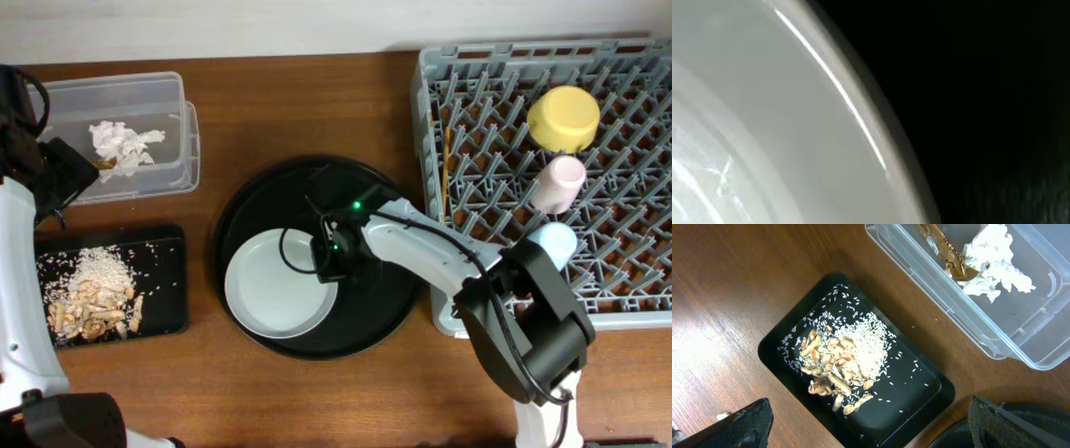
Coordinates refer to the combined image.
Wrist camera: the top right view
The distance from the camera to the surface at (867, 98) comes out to 9.2 cm.
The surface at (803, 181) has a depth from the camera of 10.3 cm.
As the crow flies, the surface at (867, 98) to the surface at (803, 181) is 2.3 cm.
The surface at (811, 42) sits 9.4 cm from the camera.
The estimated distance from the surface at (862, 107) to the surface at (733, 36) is 2.8 cm.
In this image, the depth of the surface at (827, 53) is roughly 9.3 cm.
